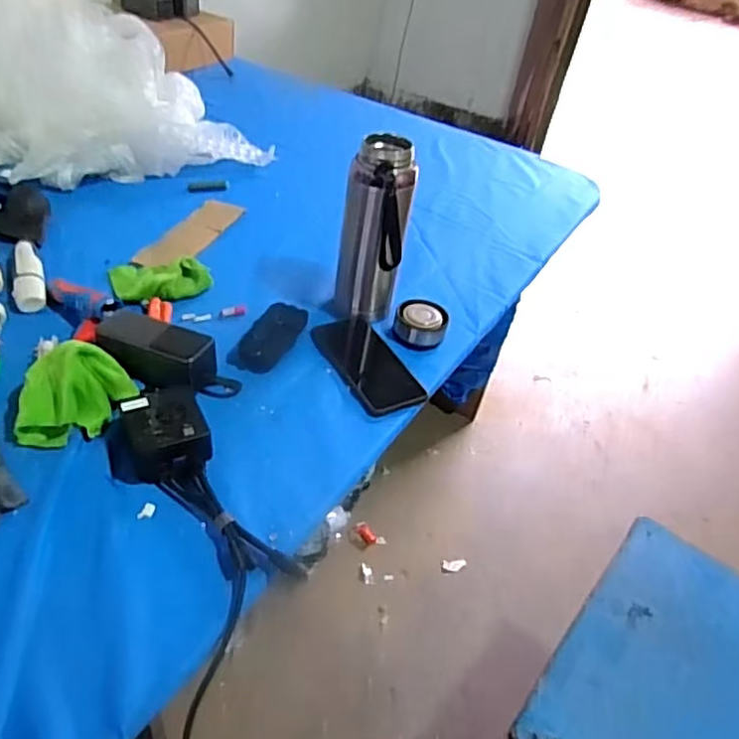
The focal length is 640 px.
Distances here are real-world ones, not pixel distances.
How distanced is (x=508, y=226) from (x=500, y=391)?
0.698 meters

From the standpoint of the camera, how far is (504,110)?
241.4 cm

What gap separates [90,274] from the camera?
0.817 m

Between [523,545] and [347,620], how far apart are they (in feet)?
1.399

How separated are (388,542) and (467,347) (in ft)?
2.051

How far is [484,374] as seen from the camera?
1516 mm

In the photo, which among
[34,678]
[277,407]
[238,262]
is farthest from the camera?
[238,262]

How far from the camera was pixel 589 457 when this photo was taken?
1.570 meters

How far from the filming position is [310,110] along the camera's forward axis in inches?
54.37

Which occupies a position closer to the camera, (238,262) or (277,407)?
(277,407)

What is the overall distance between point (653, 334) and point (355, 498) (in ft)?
3.776

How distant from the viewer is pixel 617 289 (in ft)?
7.652

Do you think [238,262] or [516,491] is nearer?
[238,262]

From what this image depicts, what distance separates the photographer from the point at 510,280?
94.4cm

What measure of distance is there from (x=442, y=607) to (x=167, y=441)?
2.707 ft

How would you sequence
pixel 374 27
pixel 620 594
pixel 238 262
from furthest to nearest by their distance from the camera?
pixel 374 27
pixel 238 262
pixel 620 594

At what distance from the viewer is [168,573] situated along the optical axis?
20.56 inches

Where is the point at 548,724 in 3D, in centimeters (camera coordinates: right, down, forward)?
(19.0, 38.3, 66.9)

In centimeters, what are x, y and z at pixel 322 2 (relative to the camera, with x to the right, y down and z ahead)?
(-16.2, -115.4, 210.8)

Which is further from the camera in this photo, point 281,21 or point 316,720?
point 281,21

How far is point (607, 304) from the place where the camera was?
217.8cm

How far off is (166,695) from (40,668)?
0.321 feet

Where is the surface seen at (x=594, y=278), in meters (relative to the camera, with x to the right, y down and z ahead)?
(0.812, -0.320, 2.431)
